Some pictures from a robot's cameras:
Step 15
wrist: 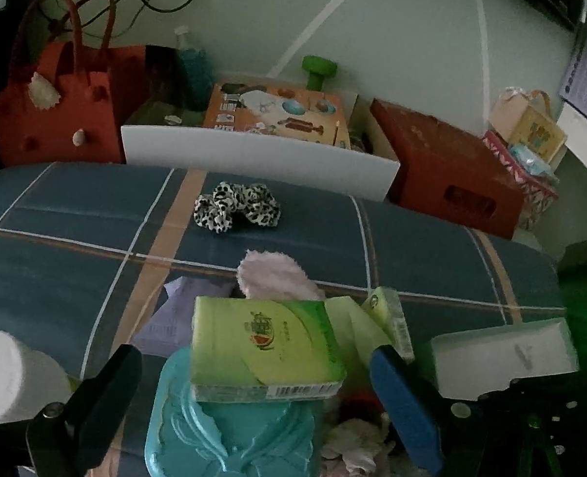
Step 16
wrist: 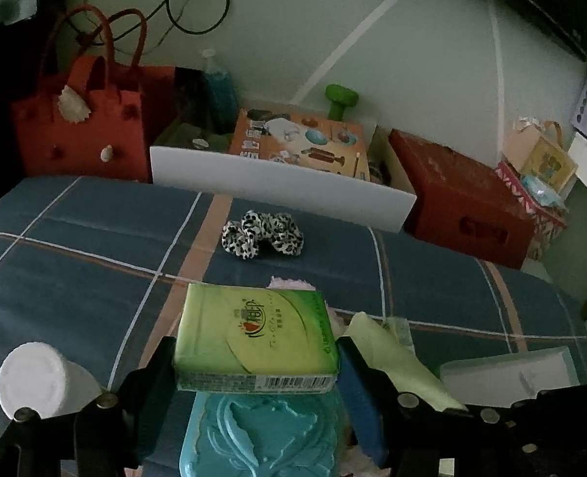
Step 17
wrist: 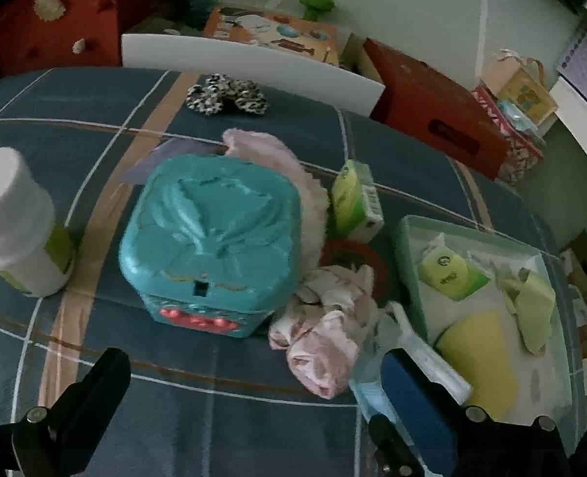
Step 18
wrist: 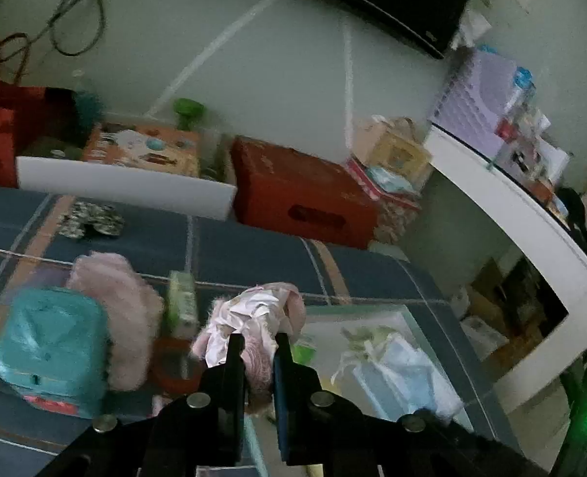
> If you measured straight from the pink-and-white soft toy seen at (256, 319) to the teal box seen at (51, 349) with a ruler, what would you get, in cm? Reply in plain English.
In the real scene, the pink-and-white soft toy seen at (256, 319) and the teal box seen at (51, 349) are separated by 14.2 cm, point to point.
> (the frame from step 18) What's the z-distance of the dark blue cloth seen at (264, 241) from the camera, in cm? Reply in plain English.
The distance between the lens and the dark blue cloth seen at (264, 241) is 48.3 cm.
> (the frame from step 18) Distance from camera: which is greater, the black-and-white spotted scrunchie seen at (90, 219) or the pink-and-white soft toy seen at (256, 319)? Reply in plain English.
For the black-and-white spotted scrunchie seen at (90, 219) versus the pink-and-white soft toy seen at (256, 319), the deeper object is the black-and-white spotted scrunchie.
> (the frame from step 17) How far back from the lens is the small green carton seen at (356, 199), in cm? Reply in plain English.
The estimated depth of the small green carton seen at (356, 199) from the camera is 23.5 cm.
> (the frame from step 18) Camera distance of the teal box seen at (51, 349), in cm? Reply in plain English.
The teal box seen at (51, 349) has a depth from the camera of 13.5 cm.
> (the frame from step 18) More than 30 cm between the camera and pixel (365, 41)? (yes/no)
yes
